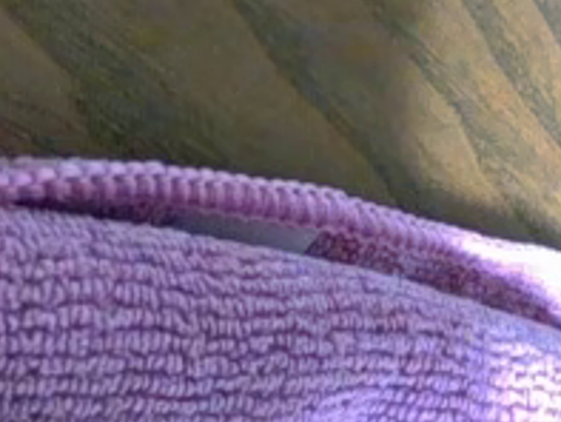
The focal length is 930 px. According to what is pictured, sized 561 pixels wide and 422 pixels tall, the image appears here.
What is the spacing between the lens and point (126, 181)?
99mm

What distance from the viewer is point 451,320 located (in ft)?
0.382

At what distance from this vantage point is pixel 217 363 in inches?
3.56

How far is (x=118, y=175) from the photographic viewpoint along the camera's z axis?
0.099m

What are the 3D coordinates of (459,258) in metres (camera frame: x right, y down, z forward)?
(0.023, 0.007, 0.135)

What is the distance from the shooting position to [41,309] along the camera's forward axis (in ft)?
0.255

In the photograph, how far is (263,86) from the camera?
0.119 m

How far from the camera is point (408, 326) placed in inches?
4.34

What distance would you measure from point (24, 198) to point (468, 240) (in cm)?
6.7

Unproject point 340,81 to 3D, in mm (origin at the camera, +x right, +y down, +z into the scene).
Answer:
(7, -17, 127)

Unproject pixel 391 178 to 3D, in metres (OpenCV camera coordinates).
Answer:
(0.015, -0.005, 0.138)

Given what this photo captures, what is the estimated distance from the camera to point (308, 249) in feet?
0.404

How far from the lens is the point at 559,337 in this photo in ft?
0.439

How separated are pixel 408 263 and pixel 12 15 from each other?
66 mm

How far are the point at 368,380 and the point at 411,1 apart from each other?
0.054 meters
